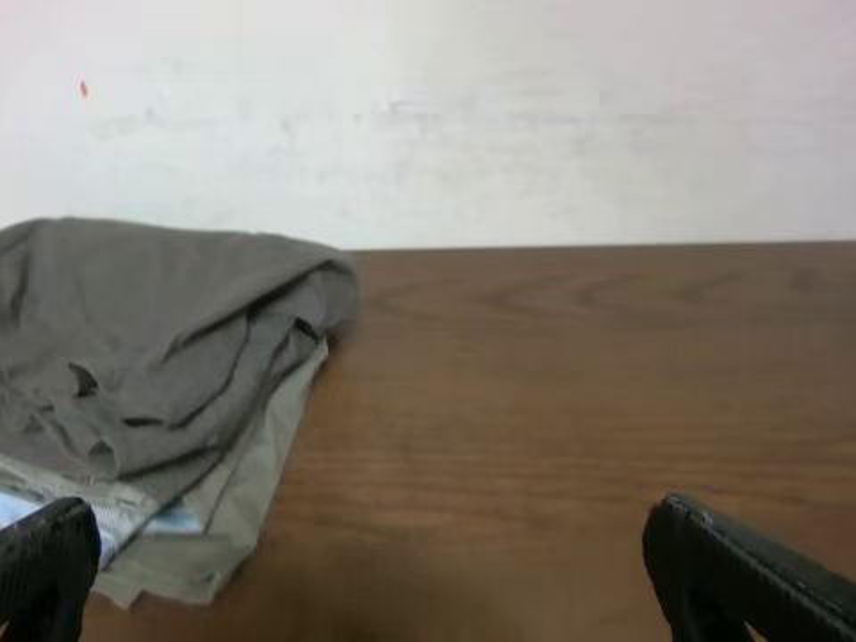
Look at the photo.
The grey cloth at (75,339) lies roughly 0.37 m from the fingertips.
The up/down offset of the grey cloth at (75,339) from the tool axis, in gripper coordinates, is 0.11 m down.
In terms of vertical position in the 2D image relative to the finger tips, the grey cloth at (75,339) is further up.
